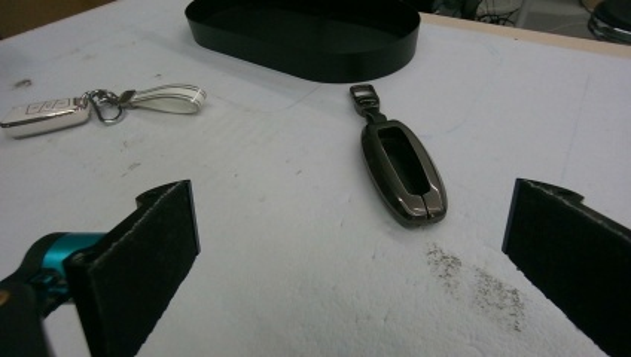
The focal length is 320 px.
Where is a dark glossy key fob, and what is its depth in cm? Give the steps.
Location: (404, 173)
Edge pixels: (368, 167), (420, 141)
Span in the image = sqrt((420 - 368)**2 + (167 - 141)**2) = 58 px
Actual span ~ 3.8 cm
Distance = focal length * actual span / span in the image = 320 * 3.8 / 58 = 21.0 cm
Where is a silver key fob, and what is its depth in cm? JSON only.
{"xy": [37, 118], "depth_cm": 27.4}
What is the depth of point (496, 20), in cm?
174.8
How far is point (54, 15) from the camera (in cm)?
53.2
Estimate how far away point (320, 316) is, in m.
0.154
